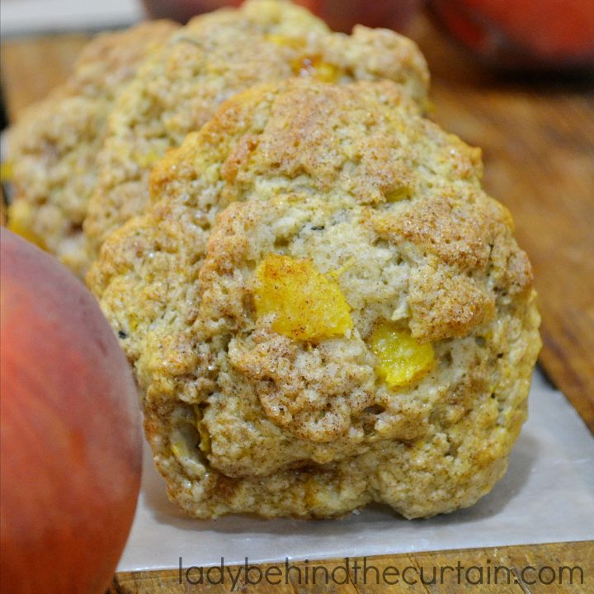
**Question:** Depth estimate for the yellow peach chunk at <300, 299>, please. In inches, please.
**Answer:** About 10.5 inches.

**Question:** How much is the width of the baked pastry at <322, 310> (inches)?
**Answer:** About 3.2 inches.

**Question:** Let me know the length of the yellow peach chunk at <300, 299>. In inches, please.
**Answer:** About 0.7 inches.

